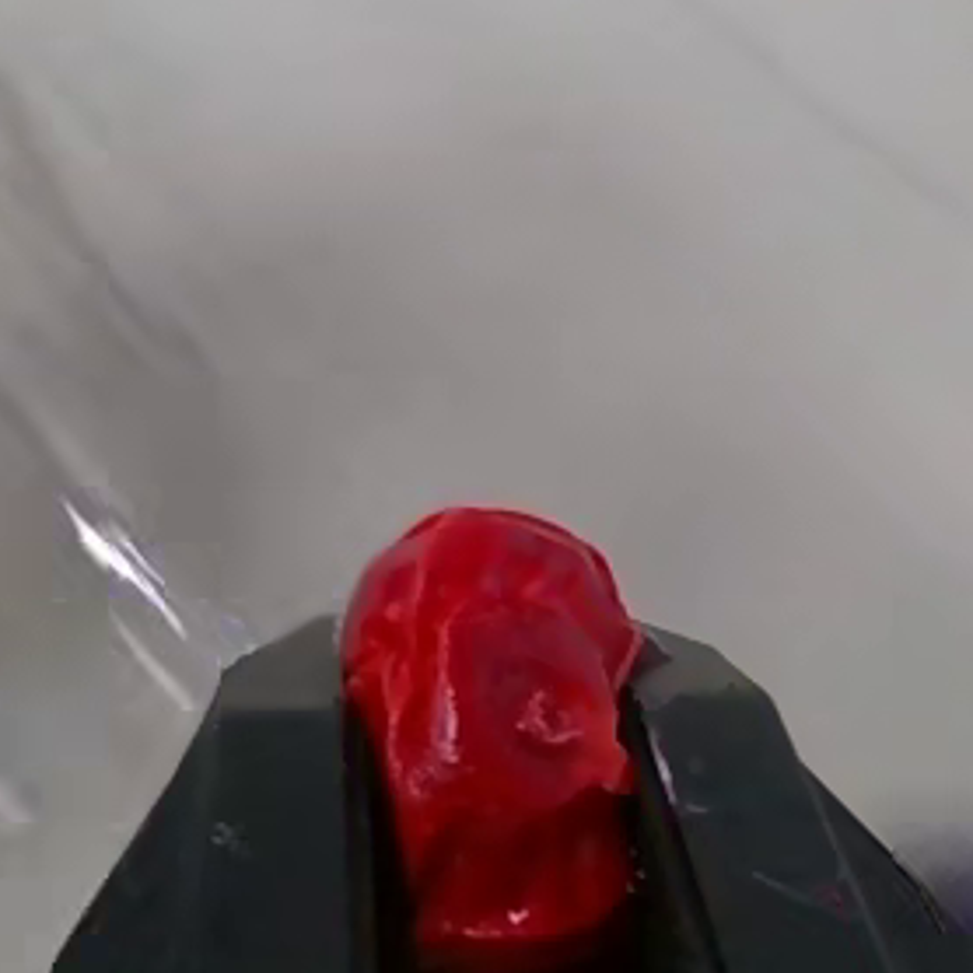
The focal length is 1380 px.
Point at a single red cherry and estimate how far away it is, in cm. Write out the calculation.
Pixel: (498, 729)
Endpoints: (381, 789), (629, 798)
Size in the image = √((629 - 381)² + (798 - 789)²) = 248 px
Physical size ≈ 1.3 cm
Depth = focal length · physical size / size in the image = 1380 · 1.3 / 248 = 7.2 cm
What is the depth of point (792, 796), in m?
0.07
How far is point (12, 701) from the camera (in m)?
0.26
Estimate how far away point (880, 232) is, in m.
0.31
